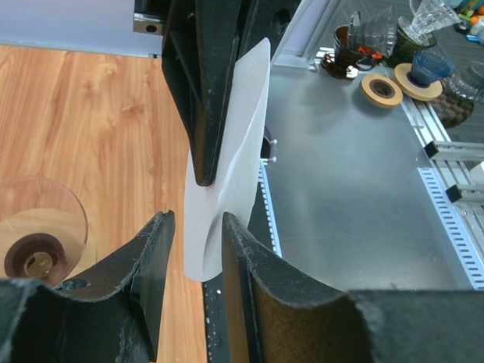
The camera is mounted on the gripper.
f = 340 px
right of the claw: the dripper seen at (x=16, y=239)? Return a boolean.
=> False
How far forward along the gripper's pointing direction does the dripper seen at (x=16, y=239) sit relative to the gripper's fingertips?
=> 9.2 centimeters.
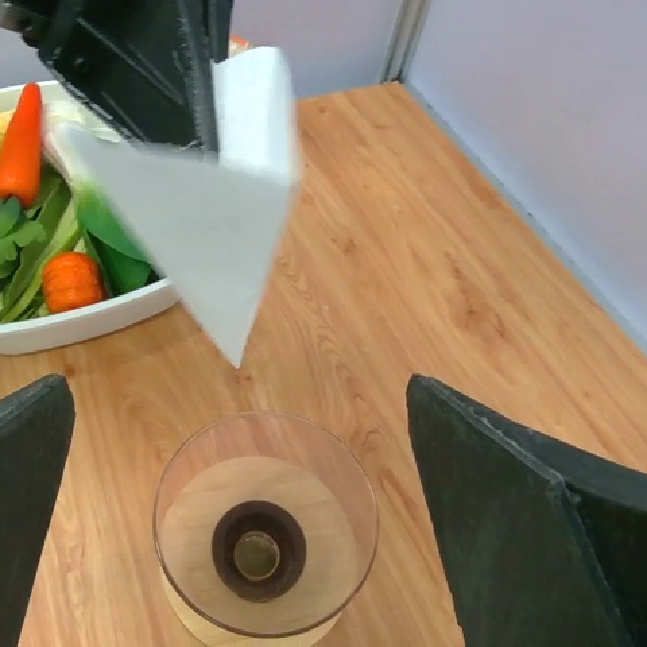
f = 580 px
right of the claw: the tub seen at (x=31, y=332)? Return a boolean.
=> False
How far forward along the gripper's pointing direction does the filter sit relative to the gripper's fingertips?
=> 3.9 centimeters.
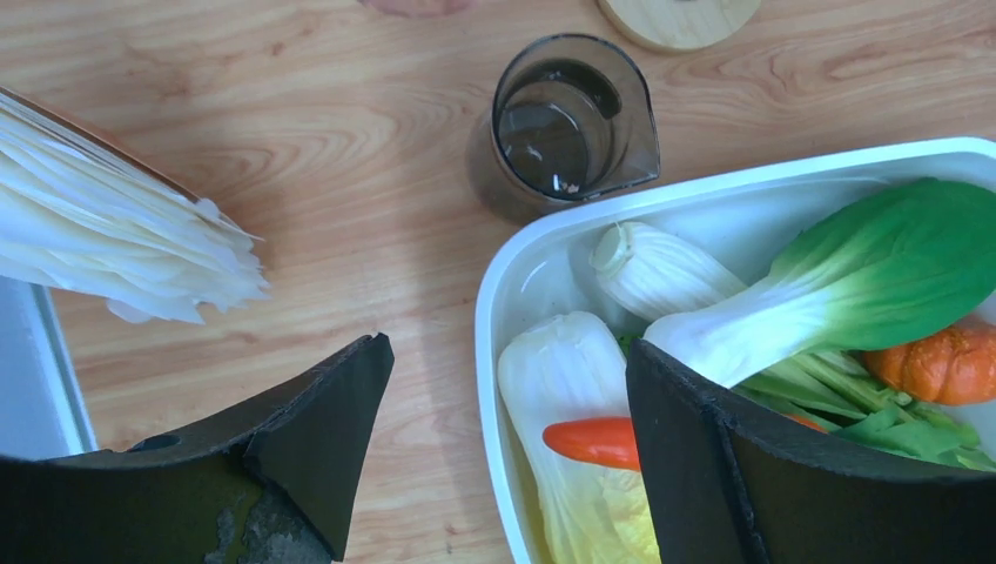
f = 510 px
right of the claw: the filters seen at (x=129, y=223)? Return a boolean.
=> False
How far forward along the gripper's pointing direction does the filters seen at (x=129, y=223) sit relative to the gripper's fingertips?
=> 7.9 centimeters.
